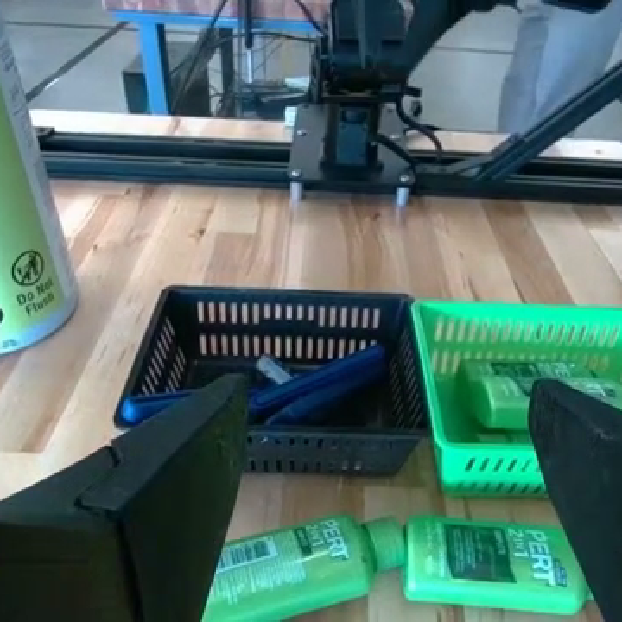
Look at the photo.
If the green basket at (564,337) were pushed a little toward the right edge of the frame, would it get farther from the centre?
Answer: Yes.
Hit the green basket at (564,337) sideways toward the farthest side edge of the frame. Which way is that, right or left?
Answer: Left.
